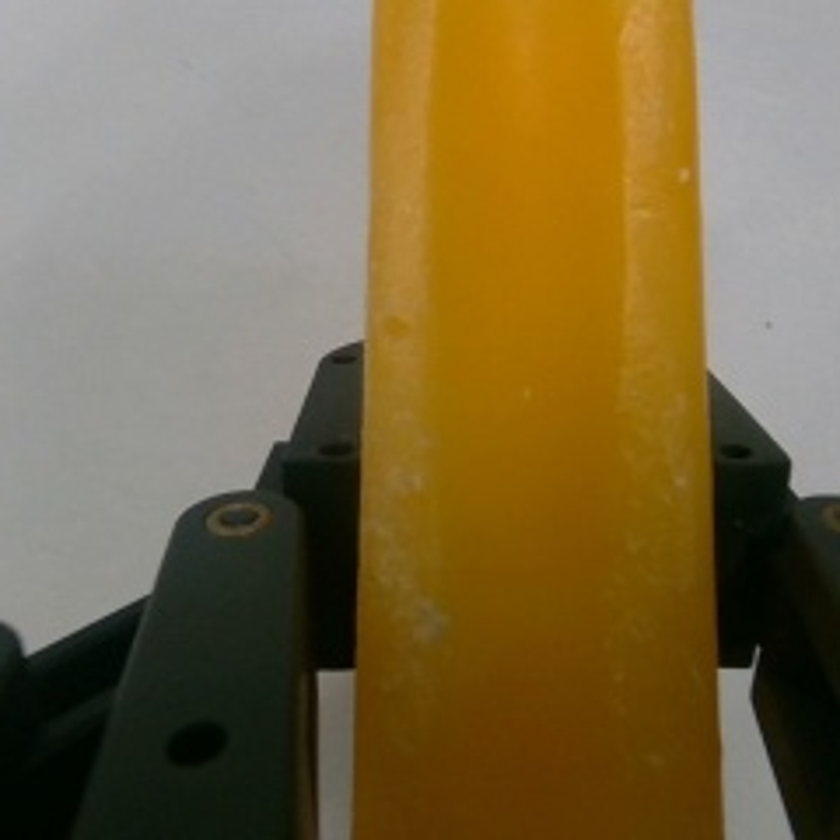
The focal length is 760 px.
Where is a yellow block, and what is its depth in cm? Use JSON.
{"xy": [533, 621], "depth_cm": 7.0}
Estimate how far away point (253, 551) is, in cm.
7.2
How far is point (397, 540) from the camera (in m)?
0.073
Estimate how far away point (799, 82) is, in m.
0.181
